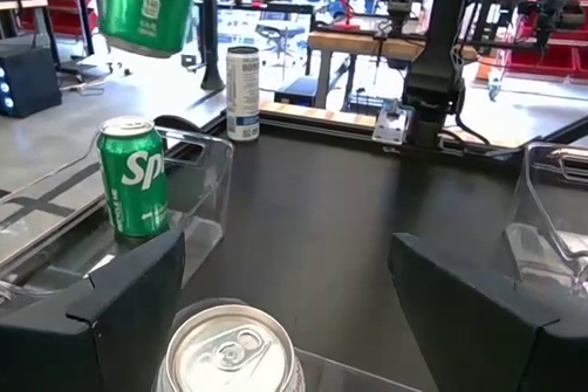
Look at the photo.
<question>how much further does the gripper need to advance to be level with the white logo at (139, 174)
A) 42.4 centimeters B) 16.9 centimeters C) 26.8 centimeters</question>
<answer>C)</answer>
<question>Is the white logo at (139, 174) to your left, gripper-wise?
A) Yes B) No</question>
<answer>A)</answer>
